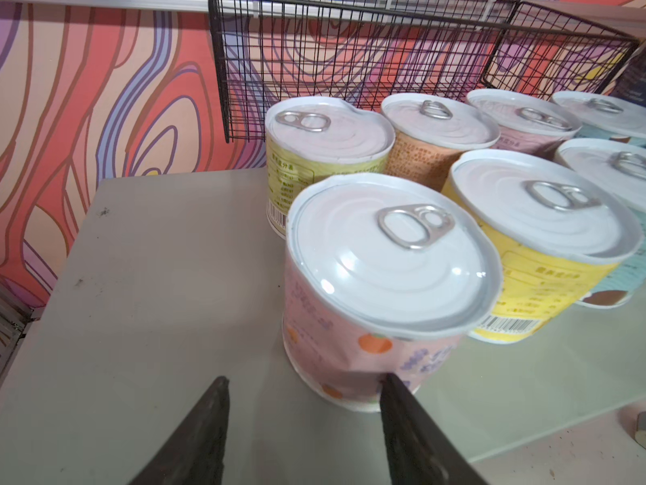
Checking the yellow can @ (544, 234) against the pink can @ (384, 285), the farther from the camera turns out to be the yellow can.
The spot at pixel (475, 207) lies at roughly 11.7cm from the camera.
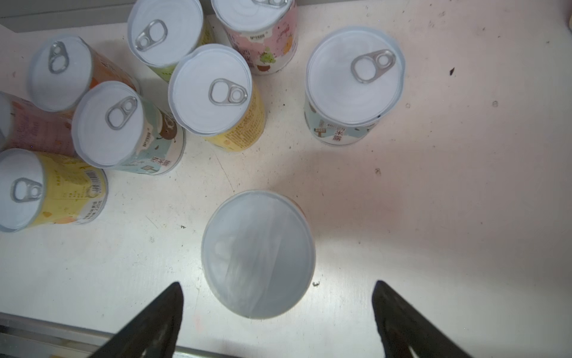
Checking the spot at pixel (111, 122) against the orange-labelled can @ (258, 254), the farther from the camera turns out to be the spot at pixel (111, 122).
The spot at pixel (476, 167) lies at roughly 19.0cm from the camera.
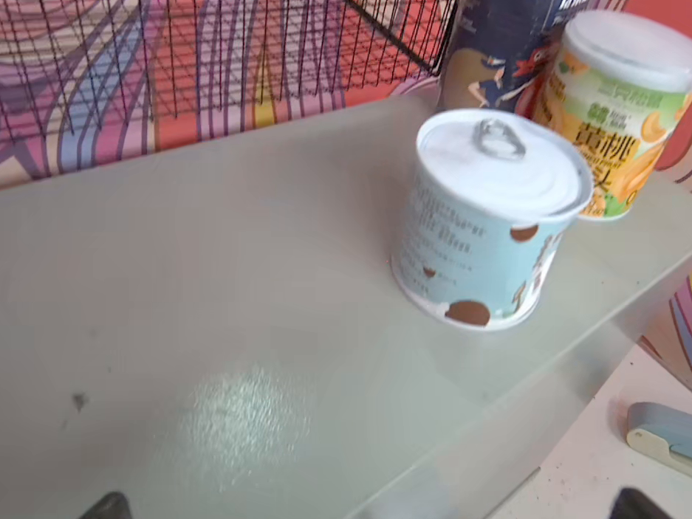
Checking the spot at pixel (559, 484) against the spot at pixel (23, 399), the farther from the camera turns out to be the spot at pixel (559, 484).
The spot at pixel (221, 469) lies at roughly 16.9cm from the camera.
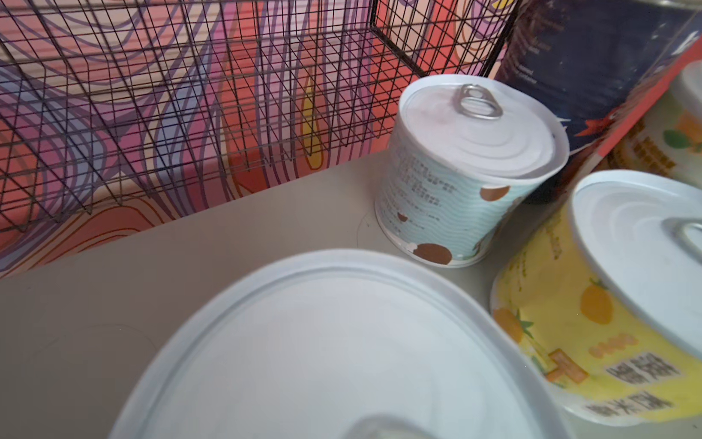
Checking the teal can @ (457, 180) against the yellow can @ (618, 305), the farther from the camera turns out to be the teal can.
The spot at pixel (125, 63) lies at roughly 25.4cm from the camera.
